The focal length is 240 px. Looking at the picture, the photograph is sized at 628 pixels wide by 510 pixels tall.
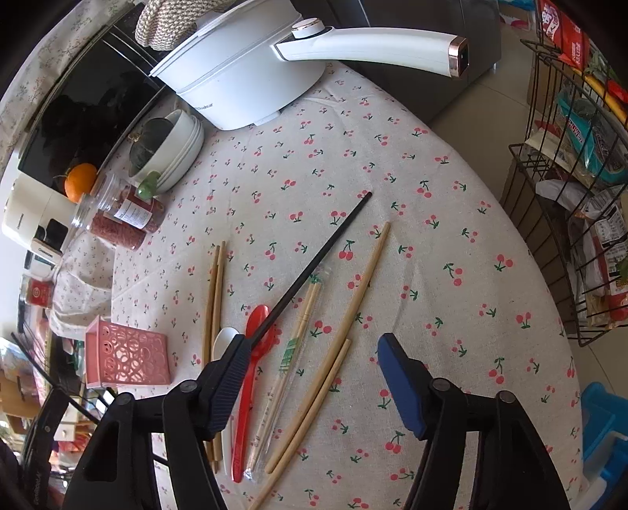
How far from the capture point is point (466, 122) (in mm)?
485

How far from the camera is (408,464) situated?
125 millimetres

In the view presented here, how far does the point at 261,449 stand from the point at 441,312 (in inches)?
7.51

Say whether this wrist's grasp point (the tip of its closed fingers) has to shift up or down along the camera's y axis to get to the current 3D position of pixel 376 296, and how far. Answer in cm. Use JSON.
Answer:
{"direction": "up", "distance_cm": 2.1}

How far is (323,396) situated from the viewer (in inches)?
6.61

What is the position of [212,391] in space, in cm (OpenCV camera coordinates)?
(-3.9, 4.3, 7.7)

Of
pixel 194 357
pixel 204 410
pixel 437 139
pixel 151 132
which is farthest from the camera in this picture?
pixel 151 132

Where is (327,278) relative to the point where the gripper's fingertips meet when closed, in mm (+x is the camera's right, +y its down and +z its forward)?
(8, -34, 69)

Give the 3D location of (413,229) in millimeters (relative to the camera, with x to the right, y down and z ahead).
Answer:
(78, -37, 178)

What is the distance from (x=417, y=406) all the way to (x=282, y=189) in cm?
23.5

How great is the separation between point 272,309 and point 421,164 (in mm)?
187

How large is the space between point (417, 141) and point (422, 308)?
16.3 cm

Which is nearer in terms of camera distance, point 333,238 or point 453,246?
point 453,246

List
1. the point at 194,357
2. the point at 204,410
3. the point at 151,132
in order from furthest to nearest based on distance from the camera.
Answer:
the point at 151,132, the point at 194,357, the point at 204,410

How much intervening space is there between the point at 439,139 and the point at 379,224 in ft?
0.39

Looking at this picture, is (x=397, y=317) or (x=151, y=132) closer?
(x=397, y=317)

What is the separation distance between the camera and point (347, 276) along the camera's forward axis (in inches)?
7.53

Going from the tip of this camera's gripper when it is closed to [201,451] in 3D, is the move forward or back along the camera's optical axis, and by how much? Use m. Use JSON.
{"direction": "back", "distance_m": 0.078}

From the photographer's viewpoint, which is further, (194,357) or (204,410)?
(194,357)

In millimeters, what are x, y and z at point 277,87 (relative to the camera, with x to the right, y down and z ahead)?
(-50, -248, 245)

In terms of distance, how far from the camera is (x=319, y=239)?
0.21 metres

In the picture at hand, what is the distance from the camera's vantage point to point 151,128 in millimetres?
279

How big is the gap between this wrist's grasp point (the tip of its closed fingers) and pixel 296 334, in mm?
66

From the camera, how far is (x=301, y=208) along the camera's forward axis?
0.753 ft

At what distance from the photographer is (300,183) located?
23.9 cm

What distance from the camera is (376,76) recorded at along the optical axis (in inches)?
13.39

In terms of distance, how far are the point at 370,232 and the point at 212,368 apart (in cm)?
15.6
